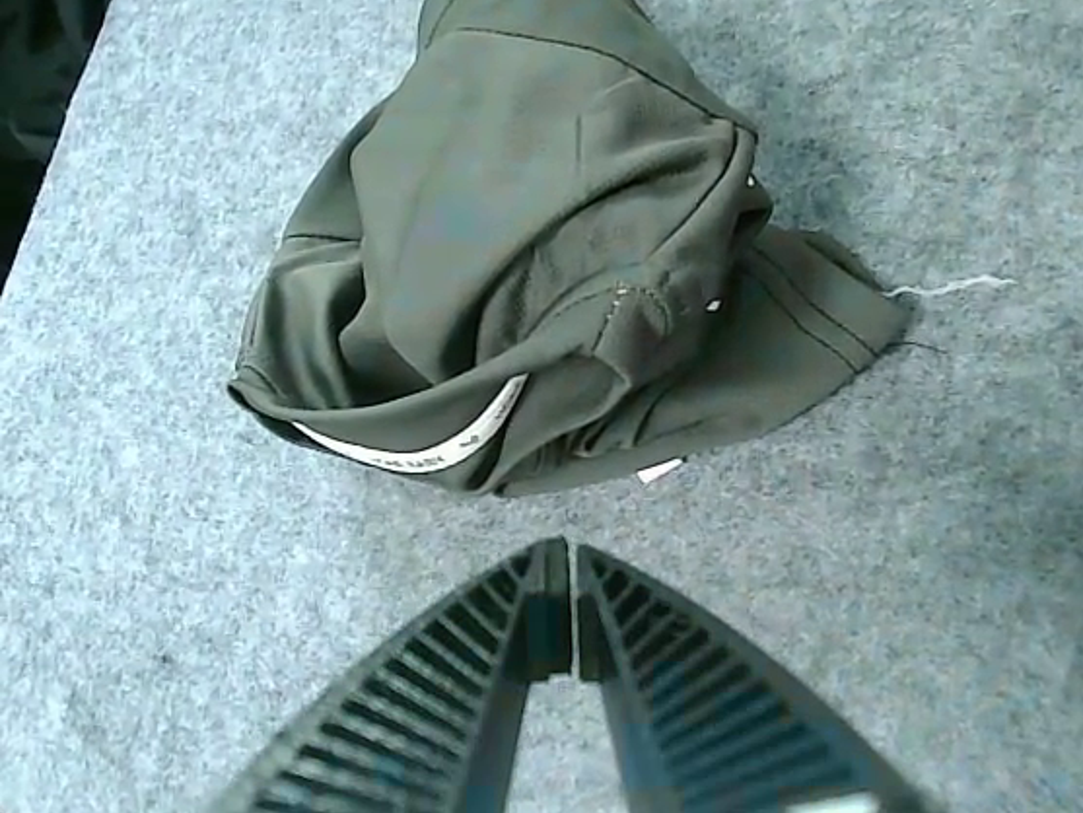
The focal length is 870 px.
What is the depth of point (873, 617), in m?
0.223
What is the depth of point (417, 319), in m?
0.209
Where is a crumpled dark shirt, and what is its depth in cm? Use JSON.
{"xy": [527, 199], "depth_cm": 19.5}
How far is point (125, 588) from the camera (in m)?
0.322
